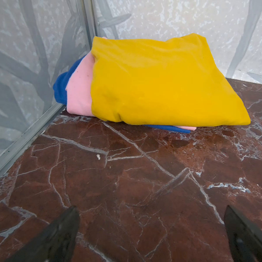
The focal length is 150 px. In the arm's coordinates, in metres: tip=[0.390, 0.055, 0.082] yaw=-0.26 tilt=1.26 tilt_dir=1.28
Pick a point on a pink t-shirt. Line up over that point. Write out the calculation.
Pink t-shirt: at (78, 90)
Spot straight below the gripper: (145, 241)
Offset right in the picture ~ -0.106 m
Offset up in the picture ~ 0.169 m
Picture right, in the arm's axes = (cos(yaw), sin(yaw)) = (cos(-0.26), sin(-0.26)) = (0.966, -0.257)
Picture up, in the arm's axes = (-sin(yaw), cos(yaw)) = (0.257, 0.966)
Move = offset right * picture right + offset up * picture up = -0.106 * (0.966, -0.257) + 0.169 * (0.257, 0.966) = (-0.059, 0.190) m
Target = tip + move = (0.390, 0.055) + (-0.059, 0.190) = (0.331, 0.245) m
Distance to move = sqrt((-0.059)**2 + 0.190**2) = 0.199 m
Lined up to begin with (within 0.02 m)? 0.199 >= 0.02, so no
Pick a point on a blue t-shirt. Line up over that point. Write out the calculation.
Blue t-shirt: at (62, 86)
Spot straight below the gripper: (145, 241)
Offset right in the picture ~ -0.142 m
Offset up in the picture ~ 0.192 m
Picture right, in the arm's axes = (cos(yaw), sin(yaw)) = (cos(-0.26), sin(-0.26)) = (0.966, -0.257)
Picture up, in the arm's axes = (-sin(yaw), cos(yaw)) = (0.257, 0.966)
Move = offset right * picture right + offset up * picture up = -0.142 * (0.966, -0.257) + 0.192 * (0.257, 0.966) = (-0.088, 0.222) m
Target = tip + move = (0.390, 0.055) + (-0.088, 0.222) = (0.302, 0.277) m
Distance to move = sqrt((-0.088)**2 + 0.222**2) = 0.239 m
Lined up to begin with (within 0.02 m)? 0.239 >= 0.02, so no
